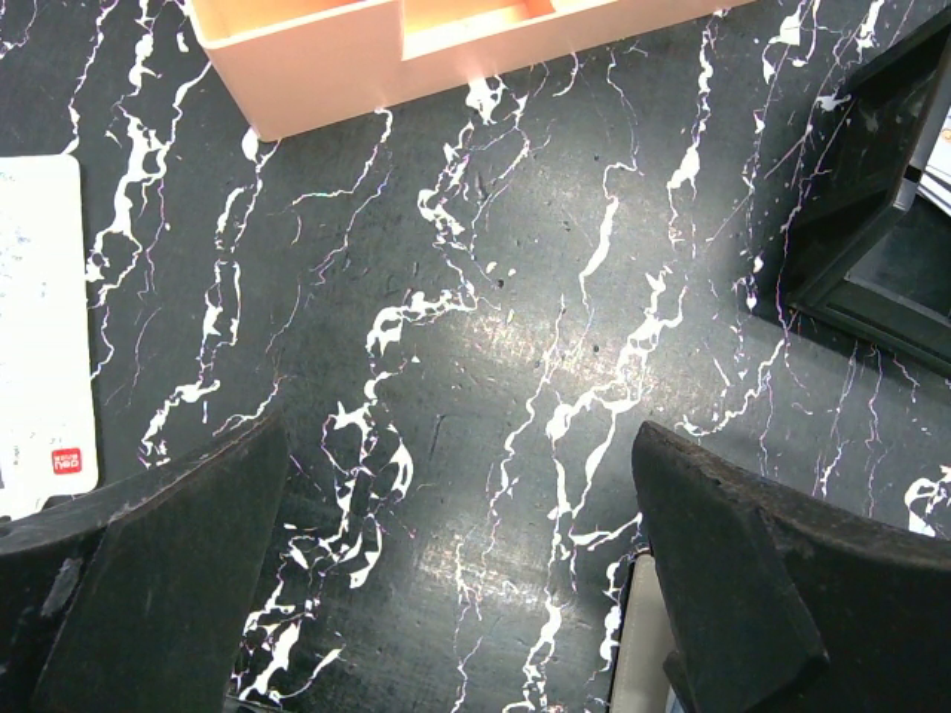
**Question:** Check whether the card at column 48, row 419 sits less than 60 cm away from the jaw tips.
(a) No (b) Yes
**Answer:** b

